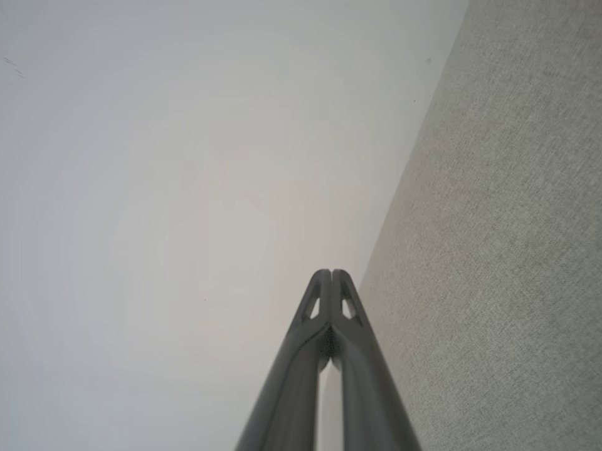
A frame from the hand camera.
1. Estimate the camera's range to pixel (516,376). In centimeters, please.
15.2 centimeters
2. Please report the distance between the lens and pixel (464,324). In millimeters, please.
198 millimeters
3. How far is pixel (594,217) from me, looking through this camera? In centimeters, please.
12.1 centimeters
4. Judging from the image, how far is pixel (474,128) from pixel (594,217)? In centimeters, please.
12.2 centimeters
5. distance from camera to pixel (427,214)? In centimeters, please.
27.3 centimeters
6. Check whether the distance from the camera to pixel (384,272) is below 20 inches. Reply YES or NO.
YES
